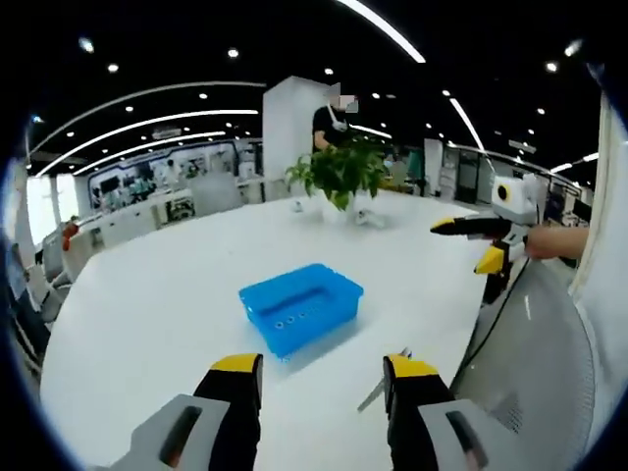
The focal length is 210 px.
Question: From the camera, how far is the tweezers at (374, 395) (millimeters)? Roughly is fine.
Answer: 203

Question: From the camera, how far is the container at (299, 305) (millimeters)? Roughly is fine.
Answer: 358

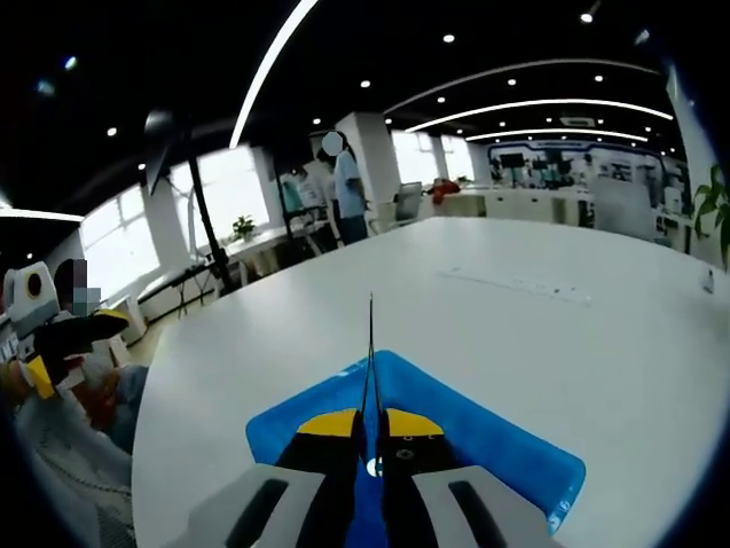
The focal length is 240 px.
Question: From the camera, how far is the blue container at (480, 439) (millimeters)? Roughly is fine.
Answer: 105

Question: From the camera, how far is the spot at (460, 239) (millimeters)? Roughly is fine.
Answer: 654

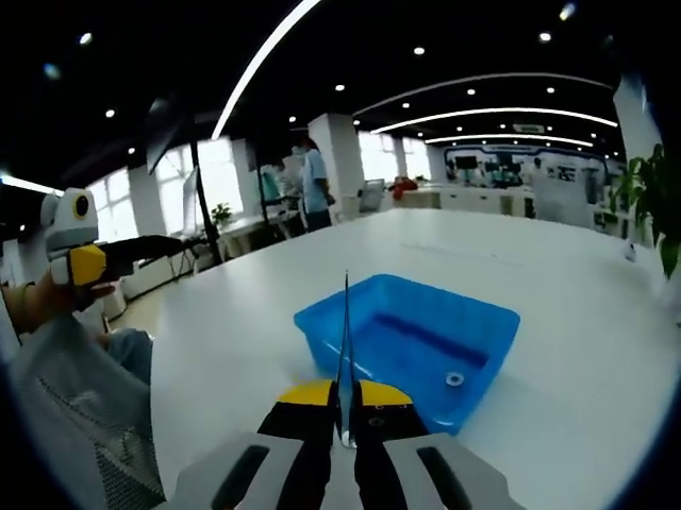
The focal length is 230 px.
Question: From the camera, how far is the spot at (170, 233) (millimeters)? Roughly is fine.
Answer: 3297

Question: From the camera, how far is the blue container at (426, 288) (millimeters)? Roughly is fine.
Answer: 211

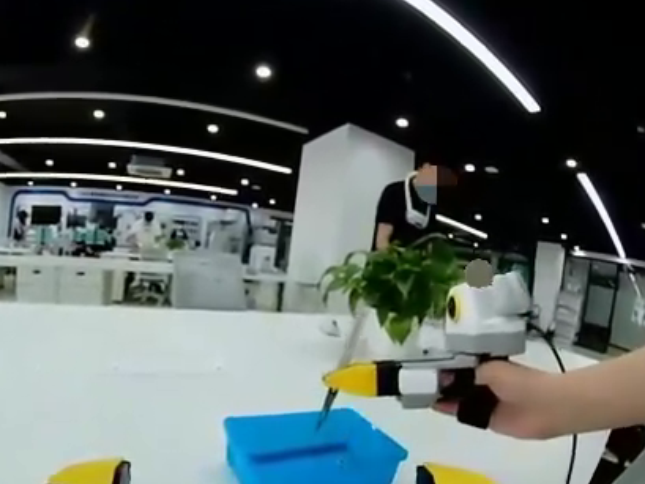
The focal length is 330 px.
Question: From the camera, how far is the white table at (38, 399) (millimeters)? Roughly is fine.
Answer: 293

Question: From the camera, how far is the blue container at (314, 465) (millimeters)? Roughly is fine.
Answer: 313

